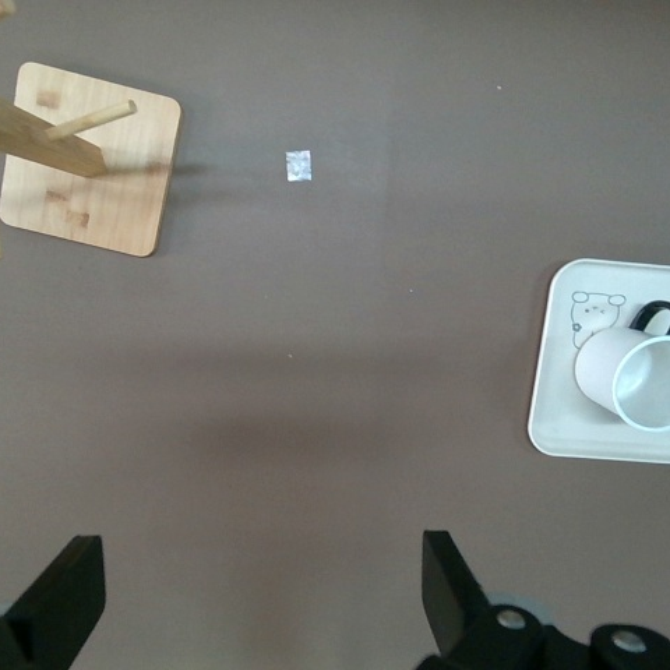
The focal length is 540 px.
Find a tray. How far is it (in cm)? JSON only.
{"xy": [595, 296], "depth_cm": 58.1}
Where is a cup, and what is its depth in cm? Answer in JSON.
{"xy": [651, 380], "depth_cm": 59.9}
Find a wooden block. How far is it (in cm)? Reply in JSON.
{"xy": [110, 210], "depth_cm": 55.2}
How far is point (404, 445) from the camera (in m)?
0.609
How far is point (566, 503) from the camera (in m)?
0.625
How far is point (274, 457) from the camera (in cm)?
60.9
